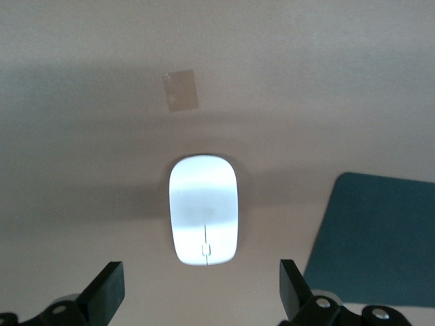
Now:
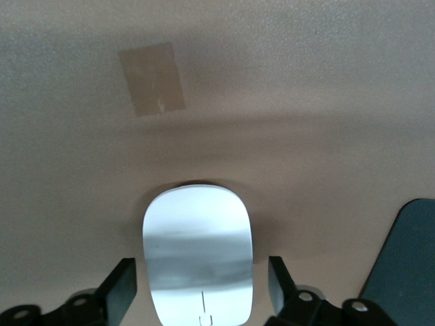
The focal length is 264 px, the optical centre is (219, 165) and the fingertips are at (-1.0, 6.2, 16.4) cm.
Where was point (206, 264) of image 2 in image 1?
[208, 208]
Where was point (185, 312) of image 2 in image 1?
[192, 241]
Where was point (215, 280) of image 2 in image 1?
[213, 218]
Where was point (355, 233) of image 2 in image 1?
[307, 194]
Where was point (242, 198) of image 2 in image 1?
[232, 165]
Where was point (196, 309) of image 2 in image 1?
[200, 239]
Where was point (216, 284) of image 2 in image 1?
[214, 221]
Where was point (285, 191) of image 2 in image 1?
[260, 162]
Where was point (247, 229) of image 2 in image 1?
[235, 187]
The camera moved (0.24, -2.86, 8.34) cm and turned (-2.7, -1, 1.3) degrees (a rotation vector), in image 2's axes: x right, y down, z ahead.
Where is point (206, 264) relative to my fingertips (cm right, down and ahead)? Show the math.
In image 1: (208, 208)
Lens distortion: small
With the camera's turn undone = (208, 208) rotated by (2.7, 1, -1.3) degrees = (214, 195)
Shift in y = 195 - 264 = -69 px
Pixels from centre = 195 - 165 = 30 px
Depth = (focal length * move down - pixels from centre * move ahead) / shift = (264 * (-2.86) - 30 * 8.34) / (-69) = (-755.04 - 250.2) / (-69) = -1005.24 / (-69) = 14.6 cm
Right of the camera = (x - centre x) * depth / focal length = (206 - 219) * 14.6 / 264 = -0.7 cm
Down from the camera = (y - centre y) * depth / focal length = (264 - 165) * 14.6 / 264 = 5.5 cm
From the fingertips = (right, down, depth) - fingertips = (-0.7, 5.5, 14.6) - (-1.0, 6.2, 16.4) = (0.3, -0.7, -1.8) cm
If I closed now, would that point be between the fingertips? yes
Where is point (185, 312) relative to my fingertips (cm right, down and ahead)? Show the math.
In image 1: (192, 241)
Lens distortion: small
With the camera's turn undone = (192, 241) rotated by (2.7, 1, -1.3) degrees = (199, 228)
Shift in y = 228 - 312 = -84 px
Pixels from centre = 228 - 165 = 63 px
Depth = (focal length * move down - pixels from centre * move ahead) / shift = (264 * (-2.86) - 63 * 8.34) / (-84) = (-755.04 - 525.42) / (-84) = -1280.46 / (-84) = 15.2 cm
Right of the camera = (x - centre x) * depth / focal length = (185 - 219) * 15.2 / 264 = -2.0 cm
Down from the camera = (y - centre y) * depth / focal length = (312 - 165) * 15.2 / 264 = 8.5 cm
From the fingertips = (right, down, depth) - fingertips = (-2.0, 8.5, 15.2) - (-1.0, 6.2, 16.4) = (-1.0, 2.3, -1.2) cm
If I closed now, would that point be between the fingertips? no
